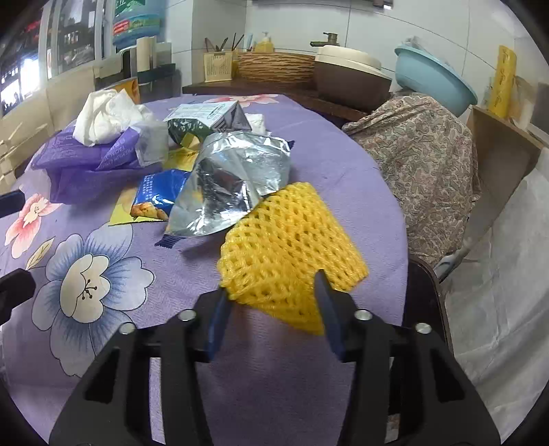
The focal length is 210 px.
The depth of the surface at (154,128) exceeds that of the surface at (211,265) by 40 mm.
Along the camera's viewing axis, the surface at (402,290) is 132 mm out.
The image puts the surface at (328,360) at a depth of 97 mm.
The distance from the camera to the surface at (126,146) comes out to 151 mm.
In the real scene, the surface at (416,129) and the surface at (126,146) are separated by 657 mm, point to point.
